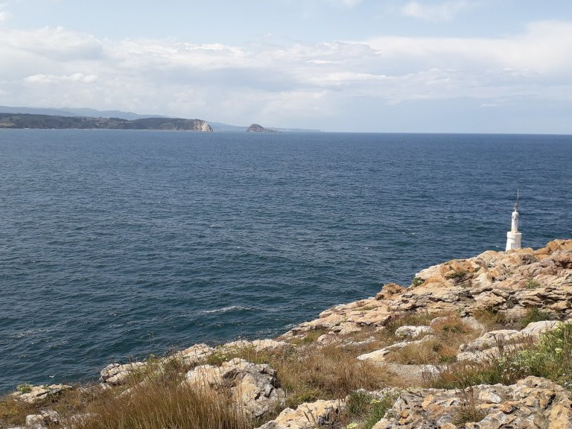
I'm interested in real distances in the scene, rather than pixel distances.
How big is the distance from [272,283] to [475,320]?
1968 centimetres

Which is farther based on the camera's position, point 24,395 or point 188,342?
point 188,342

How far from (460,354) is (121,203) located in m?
56.9

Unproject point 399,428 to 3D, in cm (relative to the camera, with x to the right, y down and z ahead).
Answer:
(128, 241, 495)

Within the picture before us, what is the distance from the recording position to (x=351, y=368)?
29.4 ft

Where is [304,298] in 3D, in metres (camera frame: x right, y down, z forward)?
(1.34, 6.04, 31.95)

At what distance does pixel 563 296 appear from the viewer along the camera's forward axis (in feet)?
50.7

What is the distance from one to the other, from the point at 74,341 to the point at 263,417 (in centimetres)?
2255

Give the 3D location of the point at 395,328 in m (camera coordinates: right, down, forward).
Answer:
(4.48, 4.63, 17.92)

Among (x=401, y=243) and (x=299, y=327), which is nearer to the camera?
(x=299, y=327)

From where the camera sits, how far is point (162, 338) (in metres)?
25.6

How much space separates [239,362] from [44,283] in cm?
2983

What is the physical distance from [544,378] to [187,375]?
19.4 feet

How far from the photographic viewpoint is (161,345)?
78.2ft

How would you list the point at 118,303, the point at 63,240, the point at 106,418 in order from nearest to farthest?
the point at 106,418, the point at 118,303, the point at 63,240

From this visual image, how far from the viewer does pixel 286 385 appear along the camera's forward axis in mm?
8615

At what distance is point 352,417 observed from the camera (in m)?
6.48

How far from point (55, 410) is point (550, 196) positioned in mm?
74700

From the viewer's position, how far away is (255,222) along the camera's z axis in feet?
172

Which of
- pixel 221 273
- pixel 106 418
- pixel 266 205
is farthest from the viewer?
pixel 266 205

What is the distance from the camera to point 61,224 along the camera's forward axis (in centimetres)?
4930

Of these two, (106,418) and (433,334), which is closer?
(106,418)

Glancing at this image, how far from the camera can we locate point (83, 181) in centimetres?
8001
